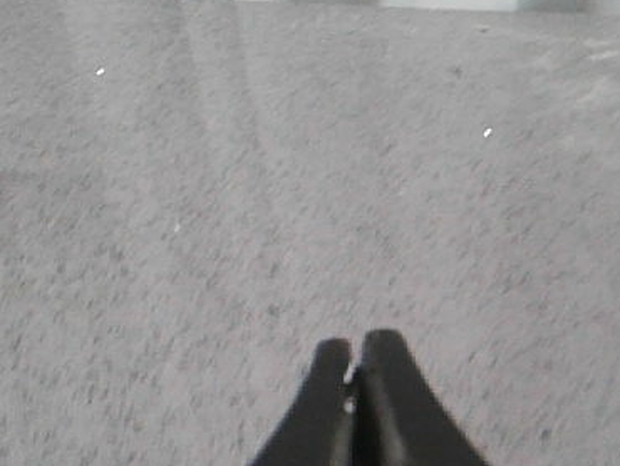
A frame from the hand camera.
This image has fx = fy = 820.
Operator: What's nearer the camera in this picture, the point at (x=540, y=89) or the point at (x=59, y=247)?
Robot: point at (x=59, y=247)
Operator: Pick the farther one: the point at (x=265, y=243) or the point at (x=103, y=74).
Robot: point at (x=103, y=74)
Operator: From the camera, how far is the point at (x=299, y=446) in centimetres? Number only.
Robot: 8.5
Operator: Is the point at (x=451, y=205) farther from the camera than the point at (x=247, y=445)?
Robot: yes
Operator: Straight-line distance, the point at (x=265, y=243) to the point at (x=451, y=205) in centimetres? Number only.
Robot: 10.0
